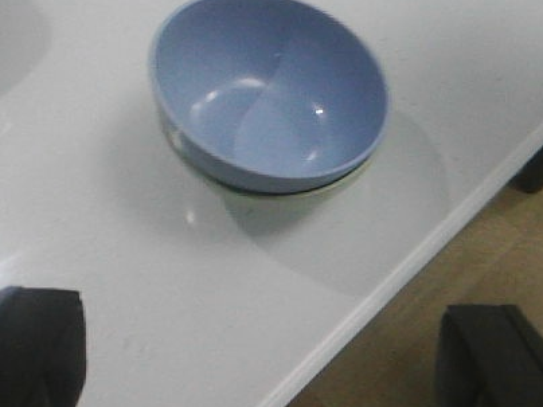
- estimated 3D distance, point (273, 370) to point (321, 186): 4.1in
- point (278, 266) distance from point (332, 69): 5.0in
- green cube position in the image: green cube not visible
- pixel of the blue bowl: (269, 85)
